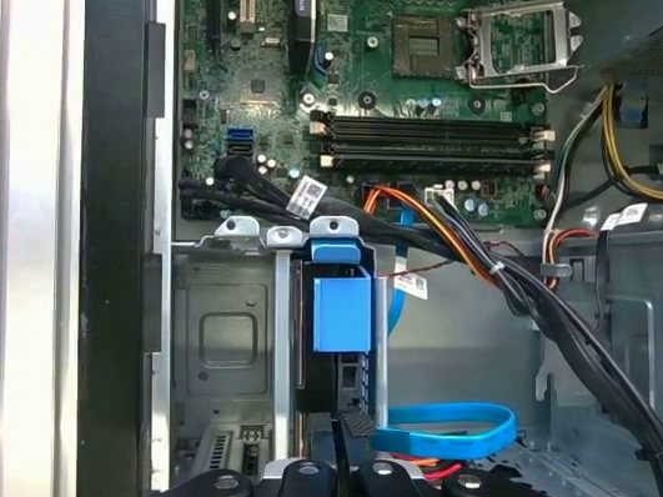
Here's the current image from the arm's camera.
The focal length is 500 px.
the metal drive cage located at (x=224, y=340) distance from lens (metres): 0.32
range the disk located at (x=341, y=310) to the metal drive cage located at (x=224, y=340) (metres): 0.17
the disk located at (x=341, y=310) distance from lens (metres): 0.18
lens-to-point at (x=234, y=147) distance (metres): 0.31
the point at (x=167, y=241) z-depth (metres): 0.16
excess range of the point at (x=448, y=275) relative to the point at (x=155, y=423) (metres): 0.19
